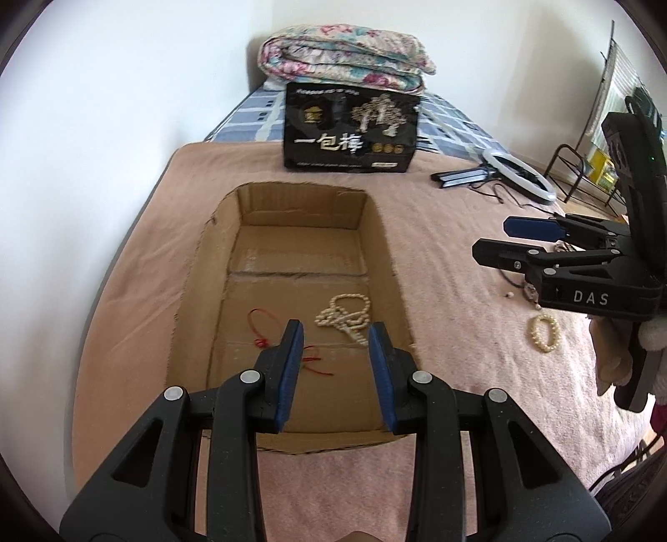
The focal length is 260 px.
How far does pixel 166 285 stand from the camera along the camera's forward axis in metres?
0.251

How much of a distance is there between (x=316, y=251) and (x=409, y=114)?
305mm

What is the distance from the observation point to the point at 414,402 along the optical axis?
6.7 centimetres

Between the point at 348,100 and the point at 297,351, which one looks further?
the point at 348,100

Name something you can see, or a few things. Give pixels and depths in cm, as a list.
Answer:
- cardboard box (291, 233): 31.7 cm

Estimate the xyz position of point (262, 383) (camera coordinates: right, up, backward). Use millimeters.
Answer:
(-22, -37, -70)

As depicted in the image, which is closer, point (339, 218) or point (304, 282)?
point (304, 282)

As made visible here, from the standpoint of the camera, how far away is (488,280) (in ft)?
1.009

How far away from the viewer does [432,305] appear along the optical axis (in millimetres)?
274

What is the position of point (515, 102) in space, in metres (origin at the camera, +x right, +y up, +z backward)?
(1.310, 1.170, -1.244)

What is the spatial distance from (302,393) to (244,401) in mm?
153

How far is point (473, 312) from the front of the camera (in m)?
0.271

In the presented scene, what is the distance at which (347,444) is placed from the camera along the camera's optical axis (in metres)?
0.129

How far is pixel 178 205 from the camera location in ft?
1.119

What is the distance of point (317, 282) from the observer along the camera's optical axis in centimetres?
27.4

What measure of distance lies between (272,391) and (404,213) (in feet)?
1.150

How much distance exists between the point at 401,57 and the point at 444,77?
687mm

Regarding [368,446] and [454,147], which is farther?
[454,147]
